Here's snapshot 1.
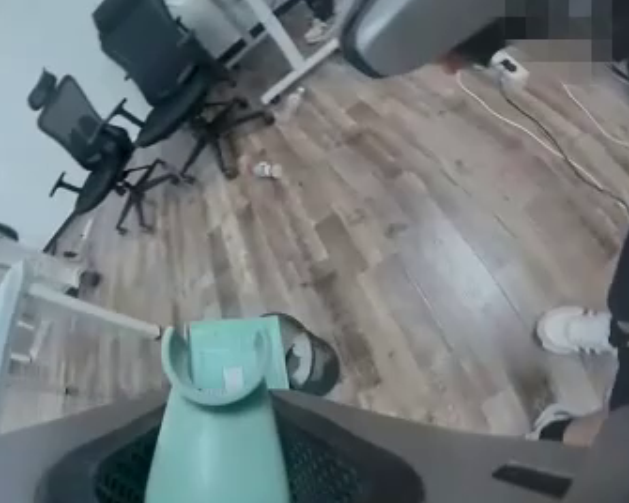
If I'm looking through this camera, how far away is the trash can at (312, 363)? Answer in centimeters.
66 cm
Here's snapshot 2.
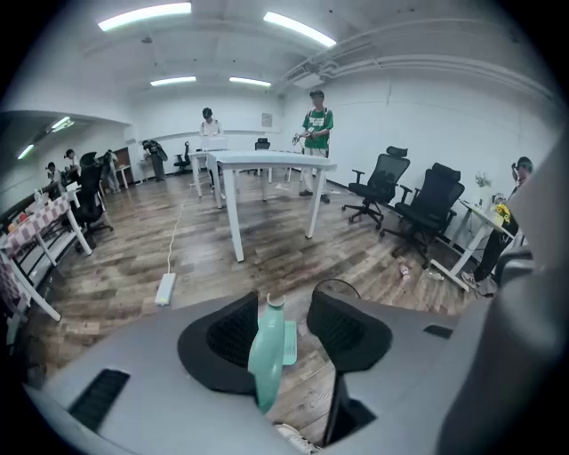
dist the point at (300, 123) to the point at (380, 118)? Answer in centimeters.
296 cm
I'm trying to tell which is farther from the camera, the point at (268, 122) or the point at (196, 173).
The point at (268, 122)
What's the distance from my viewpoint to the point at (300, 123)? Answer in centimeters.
413 cm
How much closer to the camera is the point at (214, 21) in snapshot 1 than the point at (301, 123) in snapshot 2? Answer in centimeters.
199 cm
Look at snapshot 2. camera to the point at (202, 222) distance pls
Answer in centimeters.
145 cm
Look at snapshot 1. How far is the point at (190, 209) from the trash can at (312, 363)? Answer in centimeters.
125 cm
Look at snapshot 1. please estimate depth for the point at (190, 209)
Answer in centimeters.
154 cm
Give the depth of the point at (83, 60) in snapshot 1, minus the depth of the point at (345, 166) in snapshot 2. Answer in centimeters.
-148 cm
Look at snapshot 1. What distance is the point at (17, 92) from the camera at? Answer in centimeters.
147 cm
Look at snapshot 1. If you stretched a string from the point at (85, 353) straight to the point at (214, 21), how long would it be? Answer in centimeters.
302 cm
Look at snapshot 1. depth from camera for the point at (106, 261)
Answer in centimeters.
179 cm
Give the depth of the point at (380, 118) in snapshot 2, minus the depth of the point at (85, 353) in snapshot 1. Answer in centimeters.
57 cm
